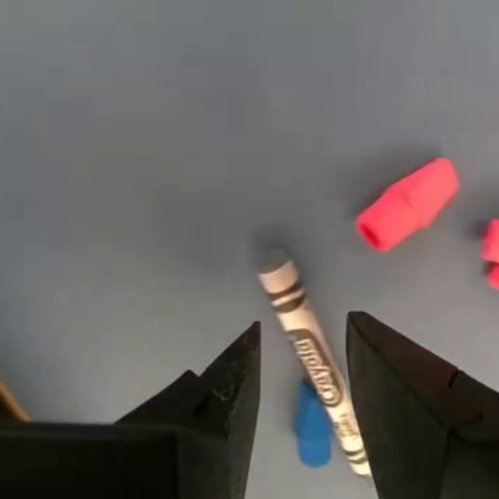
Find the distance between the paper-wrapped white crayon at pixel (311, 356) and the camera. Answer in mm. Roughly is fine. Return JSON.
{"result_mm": 119}
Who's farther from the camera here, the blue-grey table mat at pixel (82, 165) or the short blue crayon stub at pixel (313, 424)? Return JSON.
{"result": "short blue crayon stub"}
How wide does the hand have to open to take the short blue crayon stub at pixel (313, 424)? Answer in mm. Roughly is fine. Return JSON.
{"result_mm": 10}
